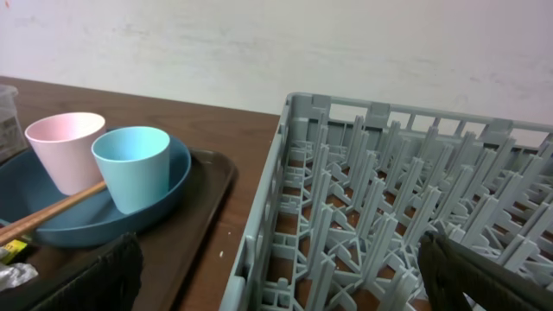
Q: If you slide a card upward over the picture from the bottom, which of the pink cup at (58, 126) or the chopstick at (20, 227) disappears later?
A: the pink cup
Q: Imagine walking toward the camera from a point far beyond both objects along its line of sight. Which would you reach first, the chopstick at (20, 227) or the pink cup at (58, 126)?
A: the pink cup
